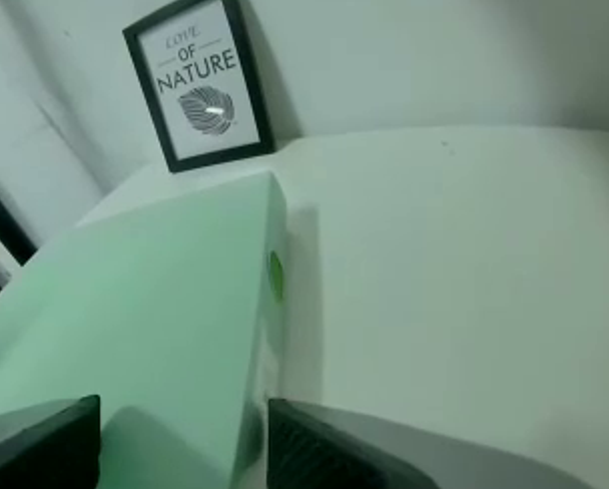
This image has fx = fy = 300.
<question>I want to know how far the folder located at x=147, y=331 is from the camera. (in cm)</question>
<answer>10.6 cm.</answer>
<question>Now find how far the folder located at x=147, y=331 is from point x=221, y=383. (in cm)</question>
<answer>3.8 cm.</answer>
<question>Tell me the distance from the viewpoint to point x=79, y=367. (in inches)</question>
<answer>3.7 in.</answer>
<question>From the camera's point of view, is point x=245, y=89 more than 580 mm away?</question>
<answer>No.</answer>
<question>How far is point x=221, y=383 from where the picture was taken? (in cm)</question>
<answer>9.4 cm.</answer>
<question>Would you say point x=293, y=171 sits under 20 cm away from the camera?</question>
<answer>No.</answer>
